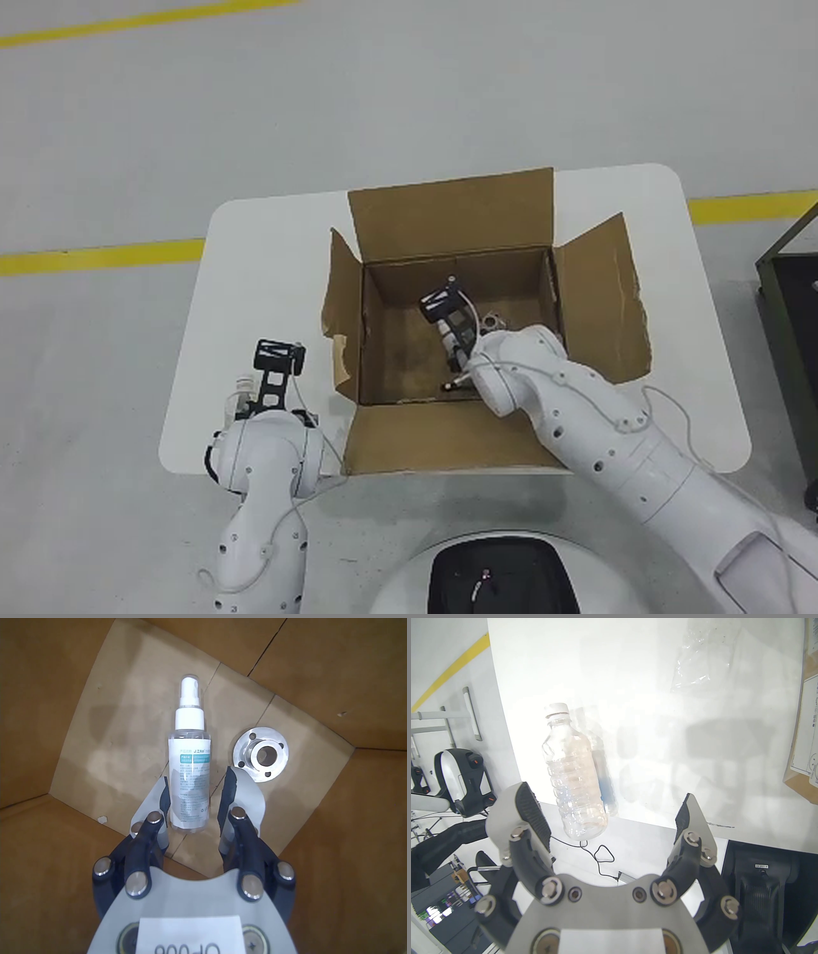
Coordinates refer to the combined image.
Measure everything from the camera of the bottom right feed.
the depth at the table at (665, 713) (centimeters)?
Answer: 16.8 cm.
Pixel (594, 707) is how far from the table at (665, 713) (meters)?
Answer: 0.093 m.
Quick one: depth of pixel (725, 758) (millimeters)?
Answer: 156 mm.
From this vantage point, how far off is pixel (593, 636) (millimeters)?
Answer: 173 mm.
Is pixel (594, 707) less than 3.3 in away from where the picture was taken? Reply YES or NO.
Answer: NO.
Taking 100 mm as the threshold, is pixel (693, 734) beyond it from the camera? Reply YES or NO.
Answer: YES.
